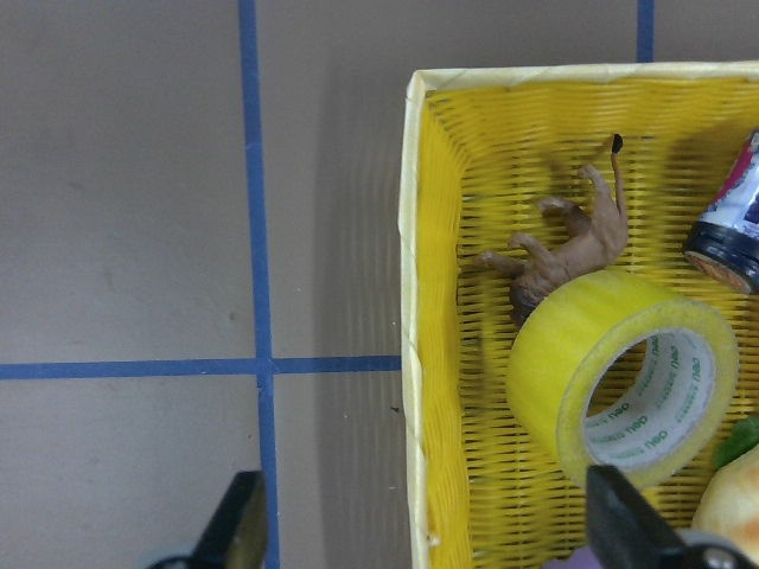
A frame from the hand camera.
how far sideways is the roll at (665, 415) from the tool tip
No need to be exact.

Roughly 6 in right for the roll at (665, 415).

Is the roll at (665, 415) still farther away than 10 in along the line the tool tip is pointing? Write 1 for yes and 0 for no.

0

